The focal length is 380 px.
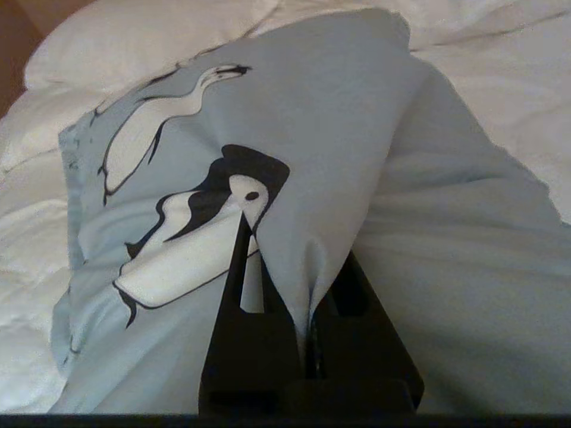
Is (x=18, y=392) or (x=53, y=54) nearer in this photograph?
(x=18, y=392)

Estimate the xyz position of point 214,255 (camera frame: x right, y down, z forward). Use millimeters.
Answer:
(-26, 15, 140)

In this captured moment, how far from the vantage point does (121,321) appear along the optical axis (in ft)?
0.47

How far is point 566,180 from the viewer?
0.60 metres

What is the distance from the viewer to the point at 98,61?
38.81 inches

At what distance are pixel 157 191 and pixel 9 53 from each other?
237.9cm

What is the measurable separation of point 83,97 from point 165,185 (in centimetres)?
101.1

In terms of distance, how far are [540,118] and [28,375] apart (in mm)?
977

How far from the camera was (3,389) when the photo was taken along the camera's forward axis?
0.59 meters

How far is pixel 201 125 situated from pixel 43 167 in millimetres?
1019

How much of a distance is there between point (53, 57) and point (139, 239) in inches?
43.94

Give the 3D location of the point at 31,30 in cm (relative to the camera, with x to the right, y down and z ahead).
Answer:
(-143.5, -104.0, 206.5)

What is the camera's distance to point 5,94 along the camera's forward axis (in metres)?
1.87

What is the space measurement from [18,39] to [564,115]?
2.44 meters

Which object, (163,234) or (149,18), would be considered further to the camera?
(149,18)

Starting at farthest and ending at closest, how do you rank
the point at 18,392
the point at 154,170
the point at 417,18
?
the point at 417,18 > the point at 18,392 > the point at 154,170

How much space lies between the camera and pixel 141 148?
20.7 centimetres

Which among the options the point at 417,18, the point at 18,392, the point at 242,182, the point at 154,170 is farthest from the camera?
the point at 417,18

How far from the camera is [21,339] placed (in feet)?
2.16

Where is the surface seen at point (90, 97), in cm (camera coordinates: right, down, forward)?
(-52.2, -31.2, 99.2)

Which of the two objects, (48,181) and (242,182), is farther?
(48,181)

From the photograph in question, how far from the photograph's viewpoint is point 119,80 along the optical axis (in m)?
0.96

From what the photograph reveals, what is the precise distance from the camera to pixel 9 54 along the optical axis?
191.9 cm
